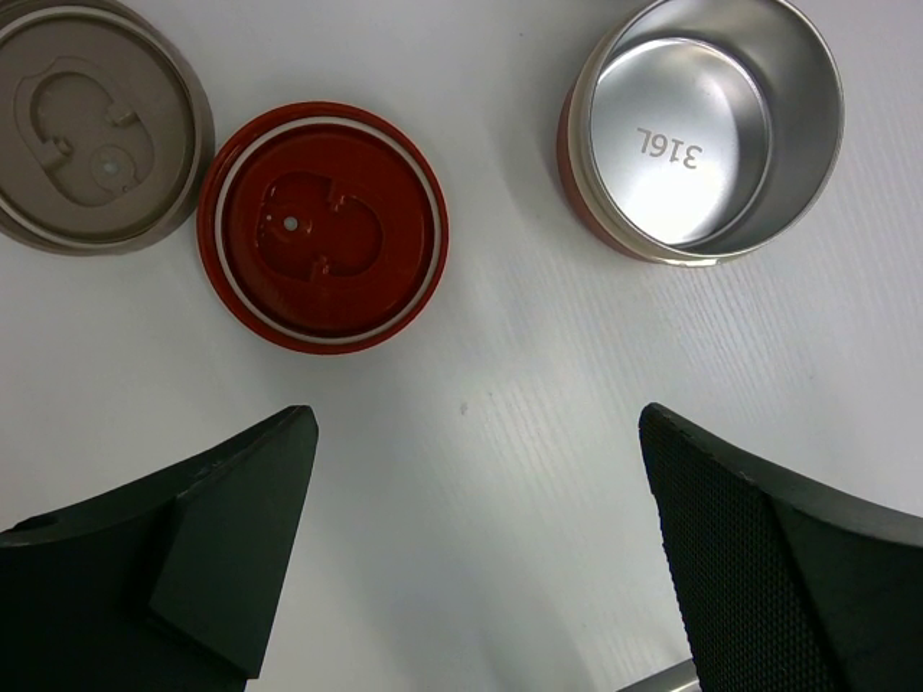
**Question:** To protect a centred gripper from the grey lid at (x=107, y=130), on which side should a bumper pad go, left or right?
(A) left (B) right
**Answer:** A

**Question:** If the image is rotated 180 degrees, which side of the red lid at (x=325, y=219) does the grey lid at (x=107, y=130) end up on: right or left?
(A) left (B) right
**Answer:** B

